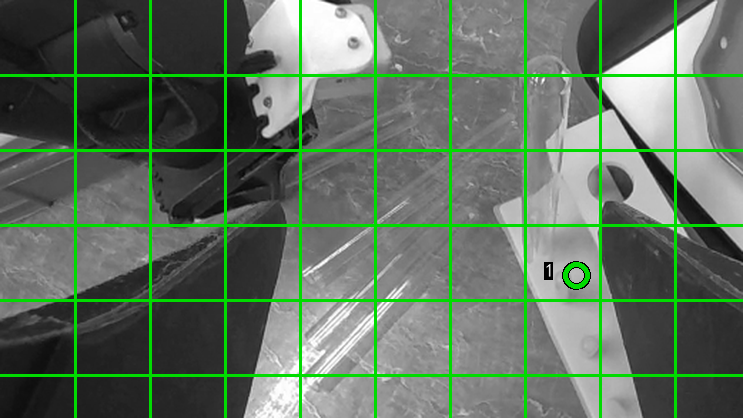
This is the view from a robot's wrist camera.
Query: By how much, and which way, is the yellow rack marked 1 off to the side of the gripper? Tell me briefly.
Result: 7.9 cm right, roughly.
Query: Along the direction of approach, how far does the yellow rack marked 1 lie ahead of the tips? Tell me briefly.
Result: 7.1 cm forward.
